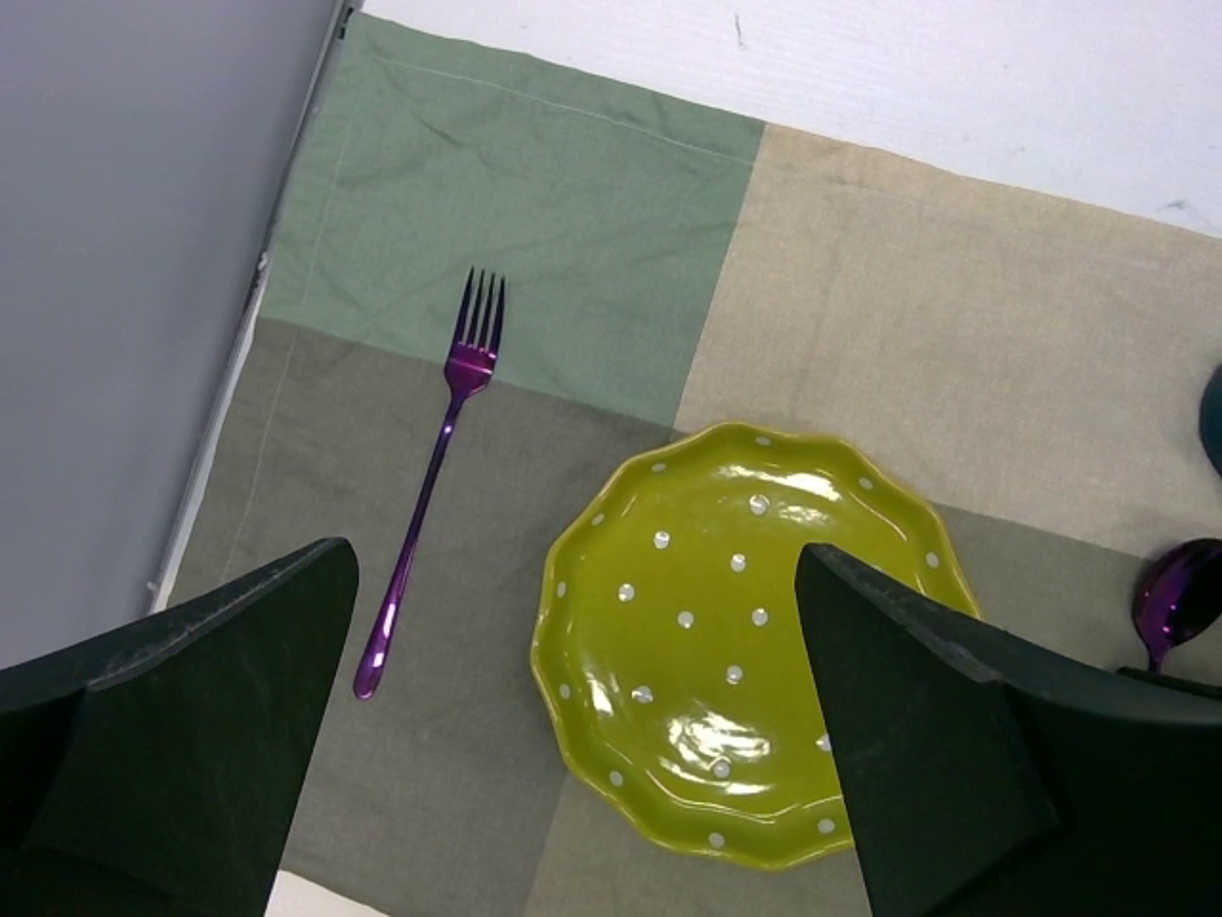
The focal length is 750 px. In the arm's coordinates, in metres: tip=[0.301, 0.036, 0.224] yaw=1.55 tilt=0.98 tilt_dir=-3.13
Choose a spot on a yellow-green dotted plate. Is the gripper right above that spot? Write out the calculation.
Yellow-green dotted plate: at (669, 658)
Where the gripper would land: (615, 549)
Gap right in the picture ≈ 0.024 m
Gap up in the picture ≈ -0.049 m
Picture right, in the arm's axes = (cos(yaw), sin(yaw)) = (cos(1.55), sin(1.55)) = (0.021, 1.000)
Picture up, in the arm's axes = (-sin(yaw), cos(yaw)) = (-1.000, 0.021)
Move = gap right · picture right + gap up · picture up = 0.024 · (0.021, 1.000) + (-0.049) · (-1.000, 0.021) = (0.050, 0.023) m
Target = tip + move = (0.301, 0.036) + (0.050, 0.023) = (0.351, 0.059) m
Distance to move = √(0.050² + 0.023²) = 0.055 m
Lined up (within 0.02 m)? 0.055 ≥ 0.02, so no
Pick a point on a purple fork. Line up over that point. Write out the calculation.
Purple fork: at (478, 339)
Where the gripper would land: (615, 549)
Gap right in the picture ≈ -0.067 m
Gap up in the picture ≈ 0.102 m
Picture right, in the arm's axes = (cos(yaw), sin(yaw)) = (cos(1.55), sin(1.55)) = (0.021, 1.000)
Picture up, in the arm's axes = (-sin(yaw), cos(yaw)) = (-1.000, 0.021)
Move = gap right · picture right + gap up · picture up = -0.067 · (0.021, 1.000) + 0.102 · (-1.000, 0.021) = (-0.103, -0.065) m
Target = tip + move = (0.301, 0.036) + (-0.103, -0.065) = (0.198, -0.029) m
Distance to move = √((-0.103)² + (-0.065)²) = 0.122 m
Lined up to begin with (within 0.02 m)? 0.122 ≥ 0.02, so no
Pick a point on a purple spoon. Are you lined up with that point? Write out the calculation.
Purple spoon: at (1177, 600)
Where the gripper would land: (615, 549)
Gap right in the picture ≈ 0.243 m
Gap up in the picture ≈ -0.022 m
Picture right, in the arm's axes = (cos(yaw), sin(yaw)) = (cos(1.55), sin(1.55)) = (0.021, 1.000)
Picture up, in the arm's axes = (-sin(yaw), cos(yaw)) = (-1.000, 0.021)
Move = gap right · picture right + gap up · picture up = 0.243 · (0.021, 1.000) + (-0.022) · (-1.000, 0.021) = (0.027, 0.243) m
Target = tip + move = (0.301, 0.036) + (0.027, 0.243) = (0.328, 0.279) m
Distance to move = √(0.027² + 0.243²) = 0.244 m
Lined up (within 0.02 m)? 0.244 ≥ 0.02, so no
